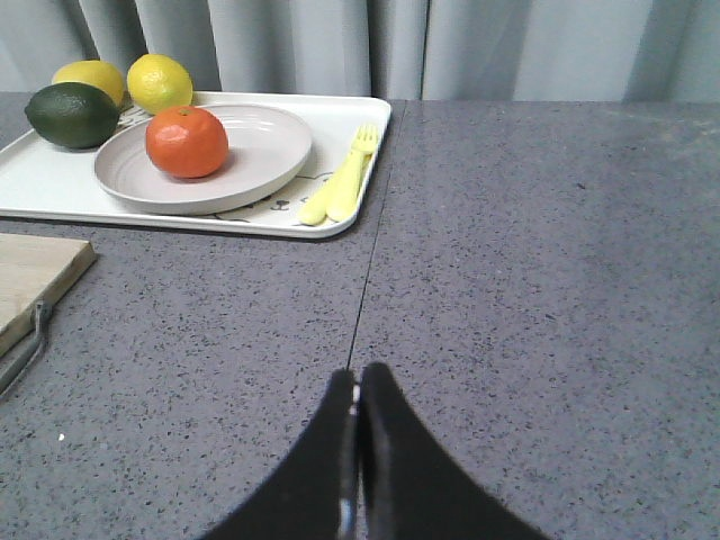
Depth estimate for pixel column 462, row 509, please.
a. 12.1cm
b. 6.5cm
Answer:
b
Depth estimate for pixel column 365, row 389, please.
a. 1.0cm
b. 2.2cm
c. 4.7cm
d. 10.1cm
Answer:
d
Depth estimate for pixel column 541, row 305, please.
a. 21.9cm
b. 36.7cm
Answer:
b
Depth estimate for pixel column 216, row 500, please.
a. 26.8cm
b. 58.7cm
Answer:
a
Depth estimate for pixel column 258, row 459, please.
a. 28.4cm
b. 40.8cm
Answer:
a
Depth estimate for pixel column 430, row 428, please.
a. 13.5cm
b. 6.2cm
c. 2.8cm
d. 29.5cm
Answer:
d
